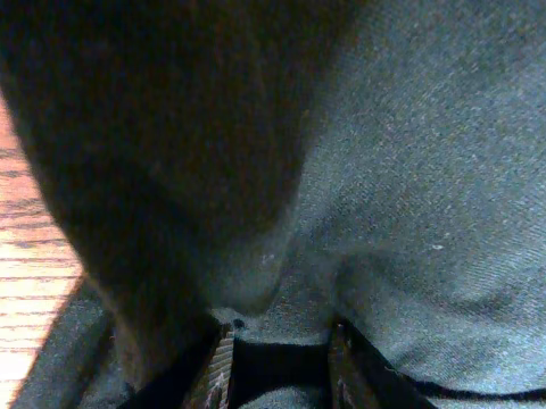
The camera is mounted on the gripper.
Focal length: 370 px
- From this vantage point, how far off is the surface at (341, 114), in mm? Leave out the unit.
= 68
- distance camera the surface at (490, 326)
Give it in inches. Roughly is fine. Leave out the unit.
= 3
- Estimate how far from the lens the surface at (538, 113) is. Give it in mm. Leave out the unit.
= 65
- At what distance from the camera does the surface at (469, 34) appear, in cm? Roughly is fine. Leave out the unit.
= 6
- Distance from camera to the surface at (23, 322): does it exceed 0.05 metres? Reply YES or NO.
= YES
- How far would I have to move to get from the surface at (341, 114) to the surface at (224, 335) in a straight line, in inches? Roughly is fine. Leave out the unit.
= 2
